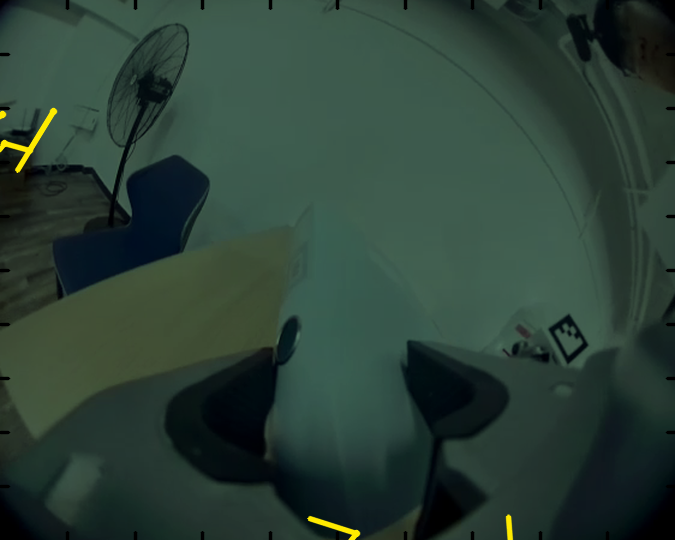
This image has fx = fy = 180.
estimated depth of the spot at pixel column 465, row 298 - 1100 millimeters
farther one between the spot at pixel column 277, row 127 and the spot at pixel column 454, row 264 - the spot at pixel column 454, row 264
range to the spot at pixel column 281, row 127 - 800 millimeters
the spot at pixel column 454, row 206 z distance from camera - 918 millimeters
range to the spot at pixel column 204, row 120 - 764 millimeters
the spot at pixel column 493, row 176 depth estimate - 847 millimeters
